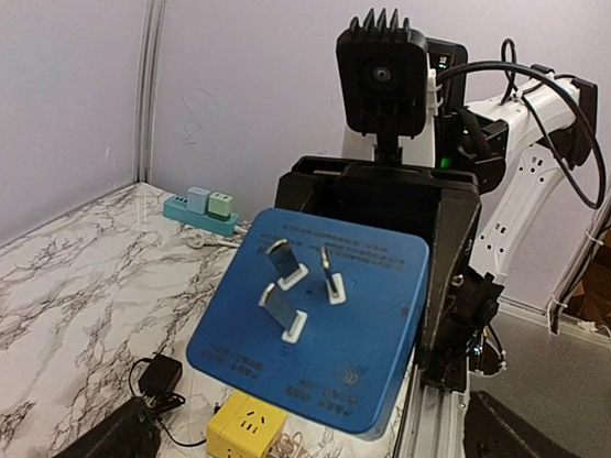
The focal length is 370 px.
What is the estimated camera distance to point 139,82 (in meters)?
0.772

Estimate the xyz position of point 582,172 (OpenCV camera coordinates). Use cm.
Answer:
(51.4, -10.4, 55.3)

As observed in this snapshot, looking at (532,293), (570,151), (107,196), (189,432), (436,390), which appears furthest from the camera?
(107,196)

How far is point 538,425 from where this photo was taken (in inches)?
16.30

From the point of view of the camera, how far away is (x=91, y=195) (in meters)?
0.752

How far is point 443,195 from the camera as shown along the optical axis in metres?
0.159

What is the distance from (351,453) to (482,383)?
244 mm

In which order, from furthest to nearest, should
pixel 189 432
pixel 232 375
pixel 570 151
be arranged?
pixel 570 151 > pixel 189 432 > pixel 232 375

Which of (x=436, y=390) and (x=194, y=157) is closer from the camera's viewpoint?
(x=436, y=390)

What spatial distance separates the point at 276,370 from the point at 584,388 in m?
0.673

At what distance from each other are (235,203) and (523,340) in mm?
674

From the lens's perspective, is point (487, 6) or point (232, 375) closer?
point (232, 375)

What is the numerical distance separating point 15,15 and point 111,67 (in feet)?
0.880

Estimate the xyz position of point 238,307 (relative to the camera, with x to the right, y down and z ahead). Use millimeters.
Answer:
(-20, 24, 108)

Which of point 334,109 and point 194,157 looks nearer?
point 334,109

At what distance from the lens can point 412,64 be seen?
0.423 ft

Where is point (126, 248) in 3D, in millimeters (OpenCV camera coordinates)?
(-320, 34, 611)

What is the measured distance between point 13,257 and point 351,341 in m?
0.663

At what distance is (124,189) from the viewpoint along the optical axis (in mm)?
804

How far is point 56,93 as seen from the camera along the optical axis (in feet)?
1.872

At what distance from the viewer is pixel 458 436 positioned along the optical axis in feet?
1.293

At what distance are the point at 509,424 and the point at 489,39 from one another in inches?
25.90

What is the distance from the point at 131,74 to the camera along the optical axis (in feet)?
2.435
